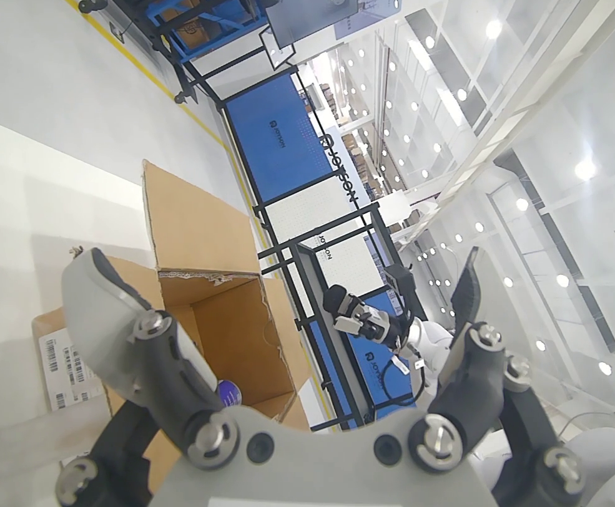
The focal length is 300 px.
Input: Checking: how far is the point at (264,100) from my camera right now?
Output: 3.66 m, roughly.
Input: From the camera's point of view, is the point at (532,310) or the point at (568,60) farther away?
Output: The point at (532,310), it's more distant.
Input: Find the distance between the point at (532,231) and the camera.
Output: The camera is 5.04 m from the point at (532,231).
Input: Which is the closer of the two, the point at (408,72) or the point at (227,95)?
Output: It looks like the point at (227,95) is nearer.
